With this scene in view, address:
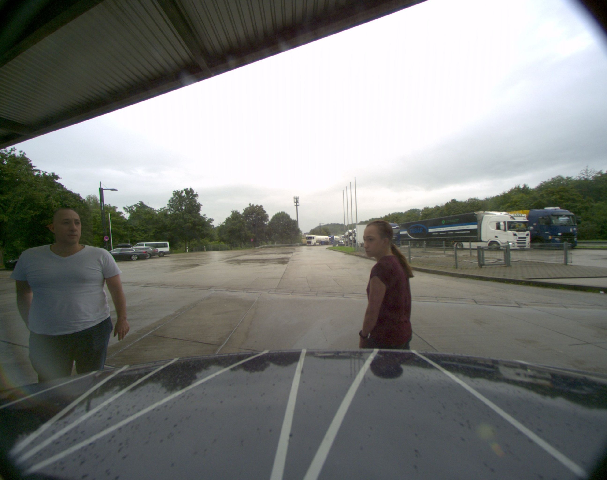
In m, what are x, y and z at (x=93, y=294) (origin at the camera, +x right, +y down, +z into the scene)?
(-1.65, 0.40, 1.66)

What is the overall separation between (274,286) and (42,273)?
6470mm

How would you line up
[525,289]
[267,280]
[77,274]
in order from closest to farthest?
[77,274] < [525,289] < [267,280]

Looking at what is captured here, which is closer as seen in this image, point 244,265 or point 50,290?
point 50,290

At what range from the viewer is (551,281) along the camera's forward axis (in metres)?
6.68

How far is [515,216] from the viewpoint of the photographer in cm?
2016

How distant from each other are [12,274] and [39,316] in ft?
1.09

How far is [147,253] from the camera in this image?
23.6 metres

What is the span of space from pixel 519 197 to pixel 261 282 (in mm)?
49860

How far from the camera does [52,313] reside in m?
1.50

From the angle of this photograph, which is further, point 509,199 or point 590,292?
point 509,199

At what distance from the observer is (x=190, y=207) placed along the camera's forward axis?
41.9m

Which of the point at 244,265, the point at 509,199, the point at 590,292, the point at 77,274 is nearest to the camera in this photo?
the point at 77,274

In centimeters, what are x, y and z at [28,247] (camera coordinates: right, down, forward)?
(-183, 3, 142)

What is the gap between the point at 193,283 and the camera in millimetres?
8951

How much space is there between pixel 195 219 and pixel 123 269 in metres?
28.9

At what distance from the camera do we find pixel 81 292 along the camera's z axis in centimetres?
160

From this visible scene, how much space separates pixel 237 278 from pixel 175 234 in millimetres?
38650

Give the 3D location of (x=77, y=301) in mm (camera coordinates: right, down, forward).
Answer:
(-1683, 438, 1582)

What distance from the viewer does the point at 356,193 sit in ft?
95.0

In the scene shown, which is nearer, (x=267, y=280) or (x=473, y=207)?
(x=267, y=280)

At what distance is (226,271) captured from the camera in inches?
483

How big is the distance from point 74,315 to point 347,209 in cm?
3372
